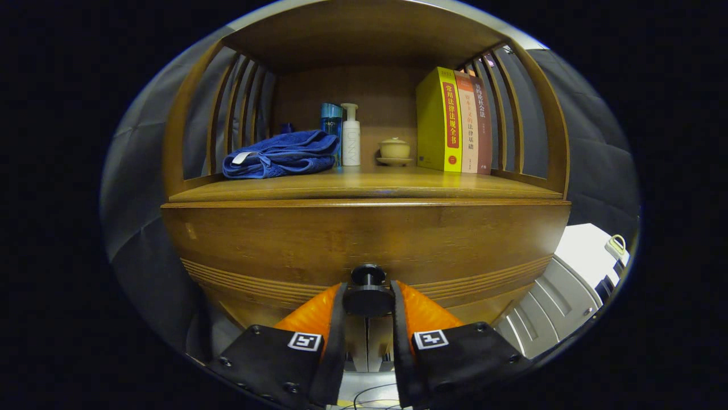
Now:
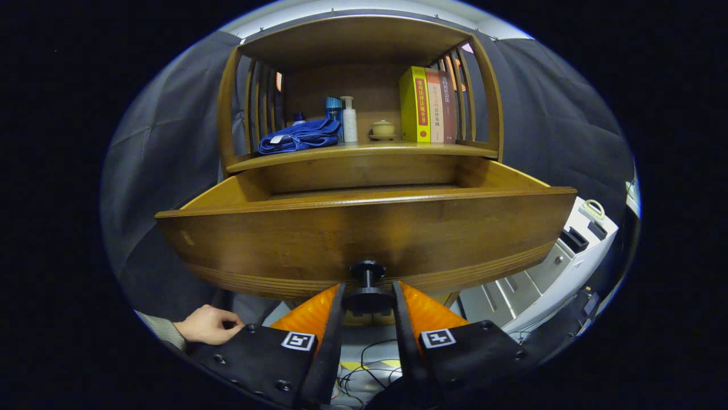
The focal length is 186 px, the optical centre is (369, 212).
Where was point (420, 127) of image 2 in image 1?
[448, 150]
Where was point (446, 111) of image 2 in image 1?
[481, 129]
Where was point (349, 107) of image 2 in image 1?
[352, 118]
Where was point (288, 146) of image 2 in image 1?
[255, 170]
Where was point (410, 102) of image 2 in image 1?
[433, 115]
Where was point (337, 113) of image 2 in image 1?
[335, 125]
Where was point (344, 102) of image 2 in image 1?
[346, 111]
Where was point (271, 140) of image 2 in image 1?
[234, 158]
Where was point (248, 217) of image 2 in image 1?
moved
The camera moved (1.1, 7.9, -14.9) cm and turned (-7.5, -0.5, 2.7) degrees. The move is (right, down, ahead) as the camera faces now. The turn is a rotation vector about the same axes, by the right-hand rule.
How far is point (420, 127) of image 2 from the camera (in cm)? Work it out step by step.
Same point in image 1: (448, 150)
Lens distortion: too large to triangulate
Estimated depth: about 45.3 cm
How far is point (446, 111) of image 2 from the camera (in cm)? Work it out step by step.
Same point in image 1: (481, 129)
Lens distortion: too large to triangulate
Estimated depth: about 42.4 cm
